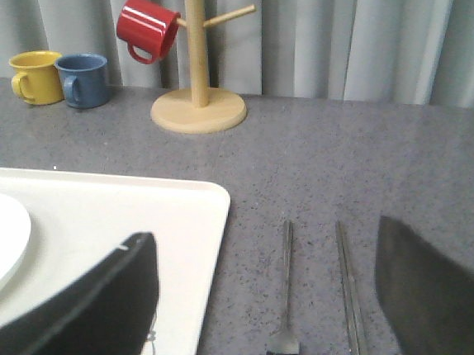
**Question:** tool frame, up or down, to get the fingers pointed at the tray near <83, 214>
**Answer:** down

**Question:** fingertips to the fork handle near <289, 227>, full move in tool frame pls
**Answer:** right: 2.4 cm; down: 15.7 cm; forward: 27.2 cm

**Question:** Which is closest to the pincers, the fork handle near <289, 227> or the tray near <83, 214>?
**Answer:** the fork handle

